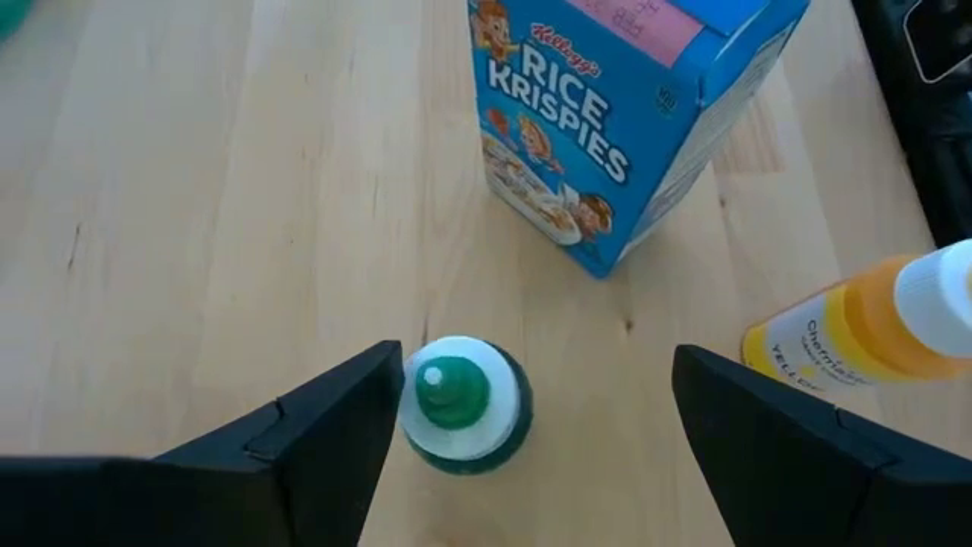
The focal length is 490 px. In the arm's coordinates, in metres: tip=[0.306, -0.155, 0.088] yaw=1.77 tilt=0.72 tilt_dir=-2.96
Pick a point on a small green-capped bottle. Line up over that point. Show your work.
Small green-capped bottle: pixel (460, 403)
Spot straight below the gripper: (513, 412)
Offset right in the picture ≈ -0.016 m
Offset up in the picture ≈ -0.009 m
Picture right, in the arm's axes = (cos(yaw), sin(yaw)) = (cos(1.77), sin(1.77)) = (-0.198, 0.980)
Picture up, in the arm's axes = (-sin(yaw), cos(yaw)) = (-0.980, -0.198)
Move = offset right * picture right + offset up * picture up = -0.016 * (-0.198, 0.980) + (-0.009) * (-0.980, -0.198) = (0.012, -0.014) m
Goal = tip + move = (0.306, -0.155) + (0.012, -0.014) = (0.318, -0.169) m
Length of the move = sqrt(0.012^2 + (-0.014)^2) = 0.018 m
Lined up before moving (within 0.02 m)? 0.018 < 0.02, so yes
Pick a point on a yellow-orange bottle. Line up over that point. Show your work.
Yellow-orange bottle: pixel (866, 328)
Spot straight below the gripper: (513, 412)
Offset right in the picture ≈ 0.096 m
Offset up in the picture ≈ 0.014 m
Picture right, in the arm's axes = (cos(yaw), sin(yaw)) = (cos(1.77), sin(1.77)) = (-0.198, 0.980)
Picture up, in the arm's axes = (-sin(yaw), cos(yaw)) = (-0.980, -0.198)
Move = offset right * picture right + offset up * picture up = 0.096 * (-0.198, 0.980) + 0.014 * (-0.980, -0.198) = (-0.033, 0.091) m
Goal = tip + move = (0.306, -0.155) + (-0.033, 0.091) = (0.273, -0.064) m
Length of the move = sqrt((-0.033)^2 + 0.091^2) = 0.097 m
Lined up before moving (within 0.02 m)? 0.097 >= 0.02, so no
